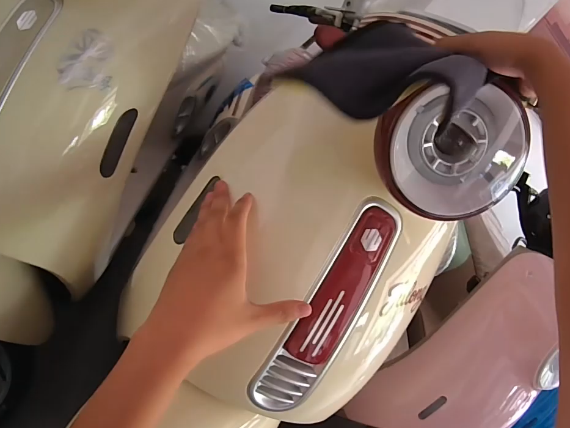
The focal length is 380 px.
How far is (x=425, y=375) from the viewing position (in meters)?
0.685

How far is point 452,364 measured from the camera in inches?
26.13

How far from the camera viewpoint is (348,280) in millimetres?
407

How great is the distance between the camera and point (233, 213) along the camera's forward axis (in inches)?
14.38

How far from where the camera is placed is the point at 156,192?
43.88 inches

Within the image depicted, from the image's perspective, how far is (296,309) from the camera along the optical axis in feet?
1.155

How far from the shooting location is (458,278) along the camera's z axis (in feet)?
4.213

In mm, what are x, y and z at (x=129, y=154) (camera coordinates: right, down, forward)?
(-203, -82, 462)

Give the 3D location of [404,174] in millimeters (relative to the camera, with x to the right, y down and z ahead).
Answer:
(165, -57, 506)

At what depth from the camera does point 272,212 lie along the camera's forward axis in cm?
47.4

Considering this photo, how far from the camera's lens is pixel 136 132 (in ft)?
1.489

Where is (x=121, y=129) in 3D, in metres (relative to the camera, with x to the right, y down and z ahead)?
(-0.201, -0.107, 0.424)

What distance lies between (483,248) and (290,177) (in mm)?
1111

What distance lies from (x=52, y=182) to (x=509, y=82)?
521 millimetres
